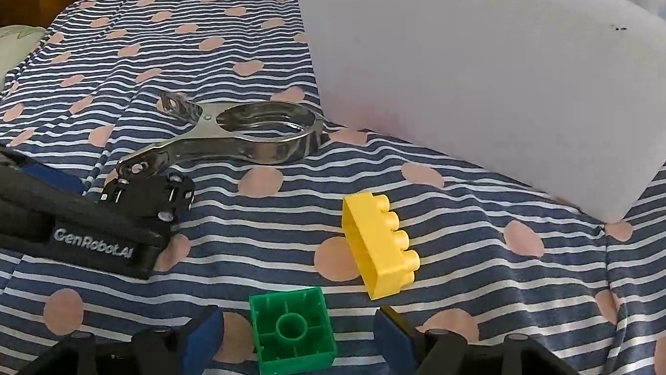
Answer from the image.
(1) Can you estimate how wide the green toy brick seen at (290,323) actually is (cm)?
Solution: approx. 3.0 centimetres
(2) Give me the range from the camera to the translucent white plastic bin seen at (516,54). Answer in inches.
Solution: approx. 5.3 inches
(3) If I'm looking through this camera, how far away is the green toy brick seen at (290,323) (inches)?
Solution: approx. 5.5 inches
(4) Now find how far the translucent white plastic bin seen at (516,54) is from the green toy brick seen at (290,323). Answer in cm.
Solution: approx. 15.8 centimetres
